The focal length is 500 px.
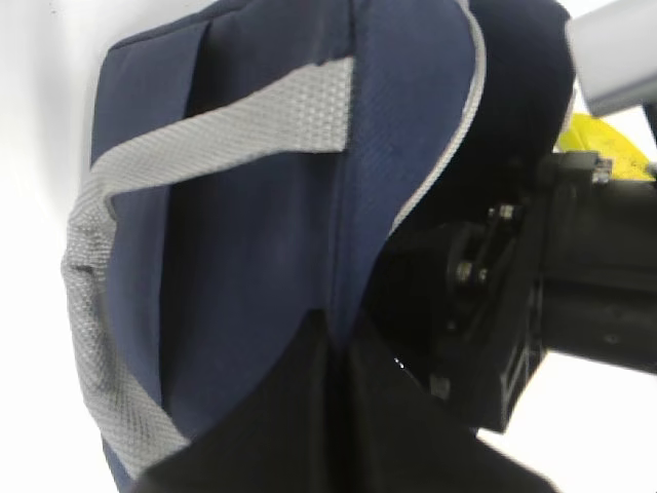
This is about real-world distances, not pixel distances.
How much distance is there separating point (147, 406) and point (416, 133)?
3.85 inches

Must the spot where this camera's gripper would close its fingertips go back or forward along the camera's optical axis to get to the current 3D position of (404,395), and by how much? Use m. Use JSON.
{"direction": "back", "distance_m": 0.038}

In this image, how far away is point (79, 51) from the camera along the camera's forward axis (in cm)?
26.5

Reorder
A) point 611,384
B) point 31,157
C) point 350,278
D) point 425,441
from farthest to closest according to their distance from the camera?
point 611,384 → point 31,157 → point 350,278 → point 425,441

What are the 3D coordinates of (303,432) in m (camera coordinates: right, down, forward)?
(-0.003, 0.028, 0.070)

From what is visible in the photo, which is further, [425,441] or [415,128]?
[415,128]

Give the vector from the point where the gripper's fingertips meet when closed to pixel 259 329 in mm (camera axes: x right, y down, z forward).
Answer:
(-20, -6, 9)

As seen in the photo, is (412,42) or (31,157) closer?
(412,42)

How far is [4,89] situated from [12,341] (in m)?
0.13

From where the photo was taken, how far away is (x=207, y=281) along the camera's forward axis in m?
0.14

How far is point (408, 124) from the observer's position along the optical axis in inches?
4.27

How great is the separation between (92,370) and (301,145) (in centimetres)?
8.1

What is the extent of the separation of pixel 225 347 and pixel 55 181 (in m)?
0.18

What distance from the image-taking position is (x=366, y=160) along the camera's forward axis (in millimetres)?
106

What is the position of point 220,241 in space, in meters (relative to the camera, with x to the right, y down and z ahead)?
(-0.030, 0.004, 0.139)

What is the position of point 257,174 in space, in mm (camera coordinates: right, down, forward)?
(-18, -14, 130)

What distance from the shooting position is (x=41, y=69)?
260 mm

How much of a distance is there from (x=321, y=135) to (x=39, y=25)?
0.22 m

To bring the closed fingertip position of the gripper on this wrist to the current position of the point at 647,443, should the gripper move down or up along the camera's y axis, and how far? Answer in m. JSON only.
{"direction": "down", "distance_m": 0.167}

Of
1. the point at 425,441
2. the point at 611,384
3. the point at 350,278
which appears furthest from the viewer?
the point at 611,384

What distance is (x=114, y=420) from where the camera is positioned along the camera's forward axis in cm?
12.9

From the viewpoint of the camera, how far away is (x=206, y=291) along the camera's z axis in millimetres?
141

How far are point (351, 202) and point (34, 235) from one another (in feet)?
0.75

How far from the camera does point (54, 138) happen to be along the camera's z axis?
0.871 feet

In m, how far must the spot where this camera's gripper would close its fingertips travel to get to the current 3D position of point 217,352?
0.04

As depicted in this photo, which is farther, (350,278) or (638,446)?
(638,446)

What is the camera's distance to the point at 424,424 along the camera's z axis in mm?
73
